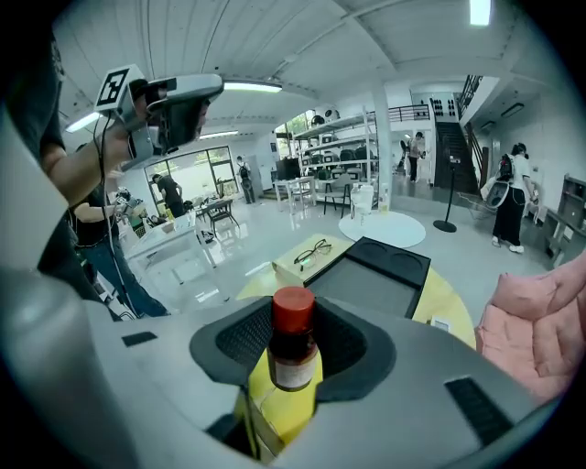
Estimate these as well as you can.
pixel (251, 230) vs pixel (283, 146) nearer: pixel (251, 230)
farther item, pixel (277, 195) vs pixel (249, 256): pixel (277, 195)
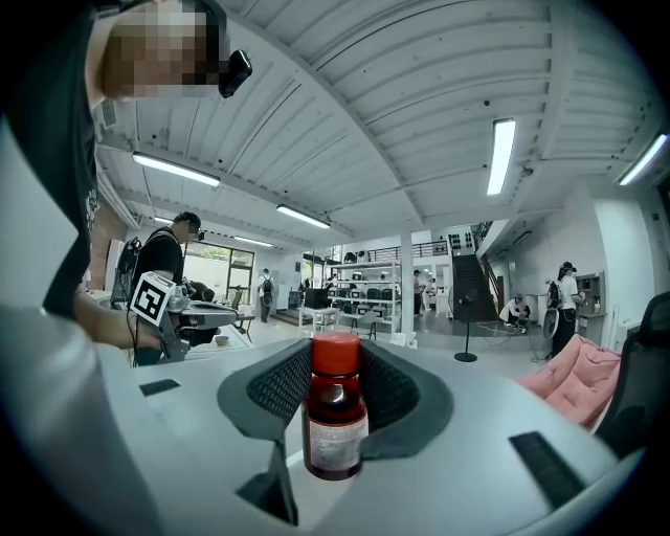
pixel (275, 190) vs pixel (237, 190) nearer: pixel (237, 190)
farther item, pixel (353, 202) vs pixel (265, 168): pixel (353, 202)
